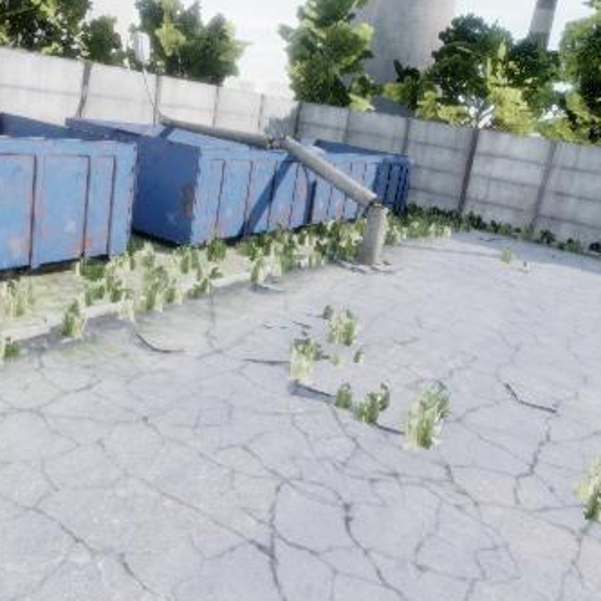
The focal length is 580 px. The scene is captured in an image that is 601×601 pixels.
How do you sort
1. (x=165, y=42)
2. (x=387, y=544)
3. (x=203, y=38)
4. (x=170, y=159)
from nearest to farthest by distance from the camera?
(x=387, y=544)
(x=170, y=159)
(x=165, y=42)
(x=203, y=38)

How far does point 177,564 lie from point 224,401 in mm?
2452

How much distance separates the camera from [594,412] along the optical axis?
26.4ft

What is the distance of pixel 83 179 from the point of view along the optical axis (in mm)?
9708

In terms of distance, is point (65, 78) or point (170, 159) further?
point (65, 78)

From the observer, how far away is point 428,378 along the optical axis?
27.2 ft

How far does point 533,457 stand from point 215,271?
22.1 feet

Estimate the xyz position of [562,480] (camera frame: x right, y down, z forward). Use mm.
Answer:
(2790, 1887, 6323)

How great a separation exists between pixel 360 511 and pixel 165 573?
1.79 meters

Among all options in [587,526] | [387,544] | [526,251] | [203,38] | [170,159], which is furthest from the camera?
[203,38]

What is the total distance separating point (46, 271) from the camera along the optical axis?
9.86 m

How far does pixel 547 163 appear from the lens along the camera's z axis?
69.4 ft

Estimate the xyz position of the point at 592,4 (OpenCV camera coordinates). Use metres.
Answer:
(11.83, -12.00, 22.16)

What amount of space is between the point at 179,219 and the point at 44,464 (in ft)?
25.1

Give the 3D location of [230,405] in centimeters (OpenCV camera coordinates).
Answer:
(-80, 116, 674)

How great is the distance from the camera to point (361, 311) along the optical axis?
34.8 ft

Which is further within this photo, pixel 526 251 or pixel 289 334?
pixel 526 251

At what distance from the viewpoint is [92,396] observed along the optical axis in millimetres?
6474

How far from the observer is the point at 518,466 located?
21.2ft

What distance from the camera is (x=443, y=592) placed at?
461 cm

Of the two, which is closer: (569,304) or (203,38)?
(569,304)

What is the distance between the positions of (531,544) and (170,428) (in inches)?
141

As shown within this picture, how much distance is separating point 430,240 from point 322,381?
38.7 ft
